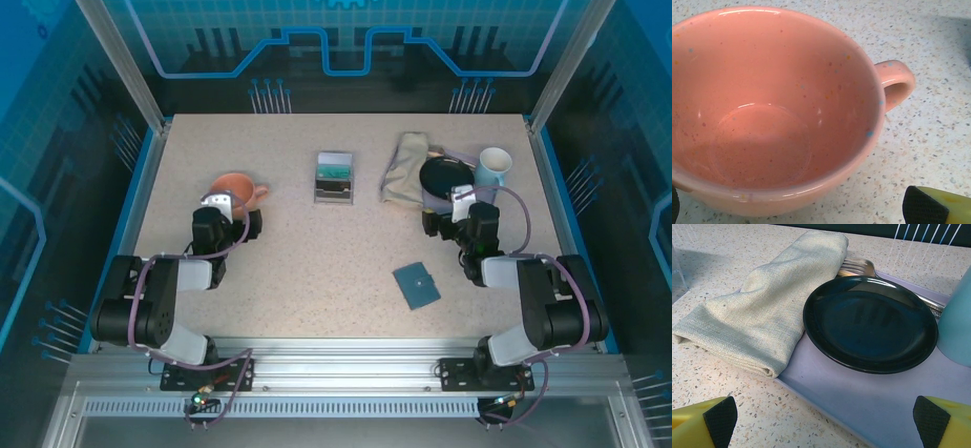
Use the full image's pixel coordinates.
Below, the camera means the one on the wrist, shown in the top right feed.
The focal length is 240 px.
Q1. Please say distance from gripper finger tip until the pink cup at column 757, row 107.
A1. 9.2 cm.

